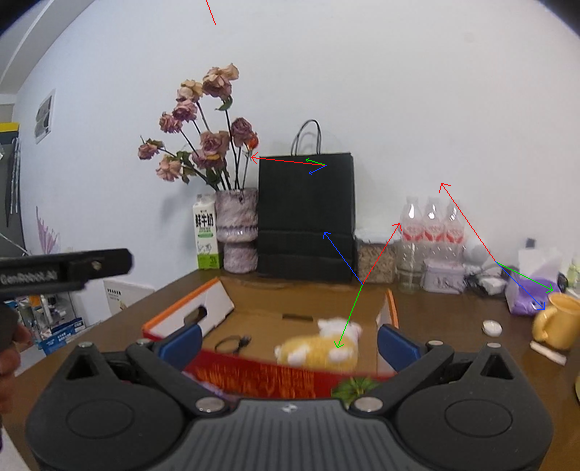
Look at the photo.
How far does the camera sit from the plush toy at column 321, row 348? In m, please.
0.320 m
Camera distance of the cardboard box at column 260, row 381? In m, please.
0.285 m
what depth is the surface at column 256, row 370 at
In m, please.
0.280 m
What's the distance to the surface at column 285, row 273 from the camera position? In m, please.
0.729 m
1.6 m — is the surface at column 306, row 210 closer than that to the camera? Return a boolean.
true
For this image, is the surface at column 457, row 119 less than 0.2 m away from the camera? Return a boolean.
false
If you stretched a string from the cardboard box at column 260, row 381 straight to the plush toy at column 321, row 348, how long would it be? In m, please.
0.085 m
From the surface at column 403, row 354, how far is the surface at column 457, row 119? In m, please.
0.767 m
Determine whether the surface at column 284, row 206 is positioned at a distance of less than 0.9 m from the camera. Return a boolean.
true
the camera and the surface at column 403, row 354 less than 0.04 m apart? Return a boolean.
false
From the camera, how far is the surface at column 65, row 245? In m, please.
1.282 m
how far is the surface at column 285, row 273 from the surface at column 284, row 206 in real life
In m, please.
0.180 m
